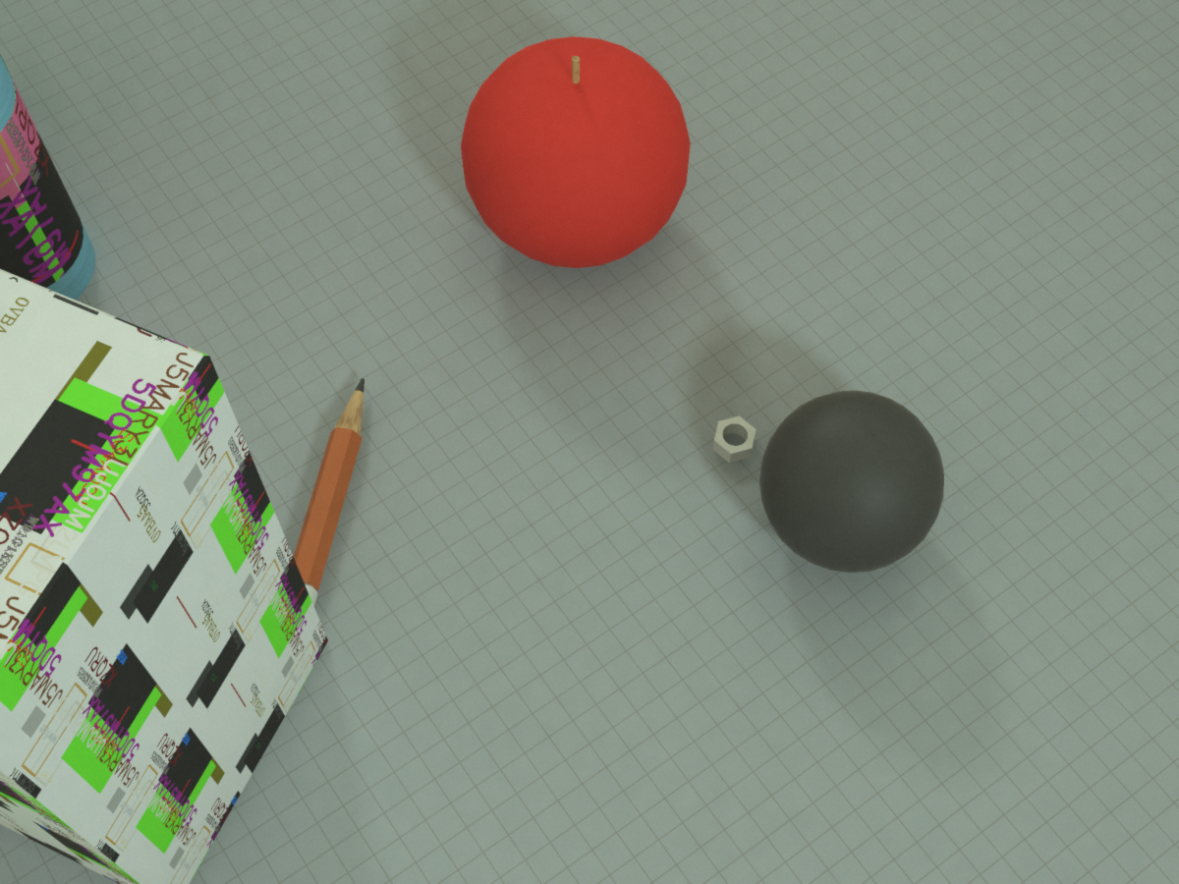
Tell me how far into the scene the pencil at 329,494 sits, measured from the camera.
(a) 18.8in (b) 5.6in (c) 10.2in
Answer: a
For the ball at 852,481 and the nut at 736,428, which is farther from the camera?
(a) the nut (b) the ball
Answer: a
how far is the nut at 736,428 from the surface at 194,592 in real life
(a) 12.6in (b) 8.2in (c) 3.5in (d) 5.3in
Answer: b
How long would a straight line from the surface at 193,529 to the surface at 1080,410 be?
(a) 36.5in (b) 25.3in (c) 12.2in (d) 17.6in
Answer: c
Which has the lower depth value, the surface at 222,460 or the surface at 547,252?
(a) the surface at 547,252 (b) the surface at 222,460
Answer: b
